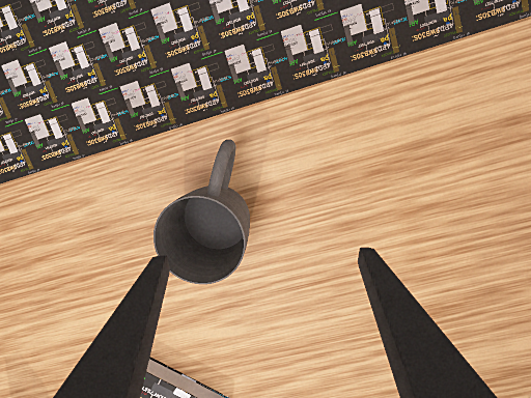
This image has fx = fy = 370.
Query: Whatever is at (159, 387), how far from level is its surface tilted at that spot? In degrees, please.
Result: 1 degree.
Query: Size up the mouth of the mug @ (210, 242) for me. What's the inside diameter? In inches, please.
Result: 3 in.
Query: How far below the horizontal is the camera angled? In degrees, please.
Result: 75 degrees.
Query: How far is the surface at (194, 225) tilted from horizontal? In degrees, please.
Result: 0 degrees.
